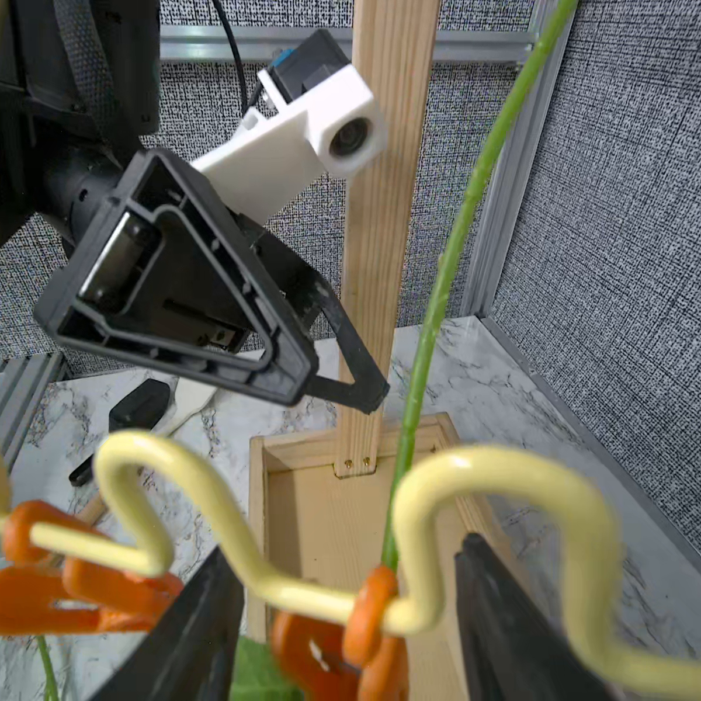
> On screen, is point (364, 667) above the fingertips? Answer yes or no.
no
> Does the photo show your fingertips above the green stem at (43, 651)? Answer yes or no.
yes
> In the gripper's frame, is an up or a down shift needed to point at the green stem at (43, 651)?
down
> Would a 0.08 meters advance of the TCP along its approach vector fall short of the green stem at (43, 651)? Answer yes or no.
yes
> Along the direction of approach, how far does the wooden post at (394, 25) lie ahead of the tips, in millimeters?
215
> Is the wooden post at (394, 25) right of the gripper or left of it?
right
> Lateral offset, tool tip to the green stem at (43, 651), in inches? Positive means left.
+10.3
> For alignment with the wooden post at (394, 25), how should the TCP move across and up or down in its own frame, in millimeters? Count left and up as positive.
-25, +138
